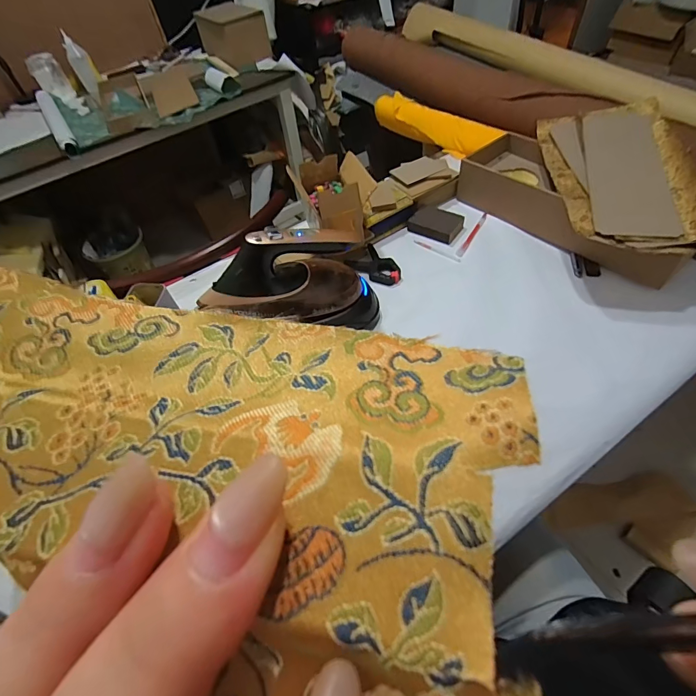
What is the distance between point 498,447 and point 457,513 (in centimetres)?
1.5

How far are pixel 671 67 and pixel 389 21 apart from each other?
4.343 ft

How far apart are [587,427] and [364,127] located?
1998mm

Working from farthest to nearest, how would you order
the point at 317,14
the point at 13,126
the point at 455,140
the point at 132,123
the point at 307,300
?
the point at 317,14
the point at 13,126
the point at 132,123
the point at 455,140
the point at 307,300

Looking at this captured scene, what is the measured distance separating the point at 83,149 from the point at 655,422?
1985 millimetres

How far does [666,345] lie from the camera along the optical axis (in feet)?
1.921

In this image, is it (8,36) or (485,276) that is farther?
(8,36)

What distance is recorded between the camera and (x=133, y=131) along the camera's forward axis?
1.292 meters

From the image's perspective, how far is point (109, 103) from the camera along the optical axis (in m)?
1.388

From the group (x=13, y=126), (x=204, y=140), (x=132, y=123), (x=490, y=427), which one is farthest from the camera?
(x=204, y=140)

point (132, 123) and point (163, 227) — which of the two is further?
point (163, 227)

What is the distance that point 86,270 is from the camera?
1856 millimetres

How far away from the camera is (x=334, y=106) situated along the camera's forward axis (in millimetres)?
1886

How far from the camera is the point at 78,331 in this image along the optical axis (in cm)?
10.6

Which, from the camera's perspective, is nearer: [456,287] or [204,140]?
[456,287]

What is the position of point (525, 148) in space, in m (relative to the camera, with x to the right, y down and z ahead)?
(0.376, -0.422, 0.811)

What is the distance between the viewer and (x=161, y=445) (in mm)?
79

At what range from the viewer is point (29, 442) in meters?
0.083

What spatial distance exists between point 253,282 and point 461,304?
1.166 feet

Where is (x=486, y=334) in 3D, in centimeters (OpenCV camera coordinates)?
(22.5, -2.2, 62.4)

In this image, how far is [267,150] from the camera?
1.810m

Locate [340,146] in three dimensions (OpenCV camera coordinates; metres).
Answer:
(-0.041, -1.038, 1.978)

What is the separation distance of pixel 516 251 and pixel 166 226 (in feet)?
6.723
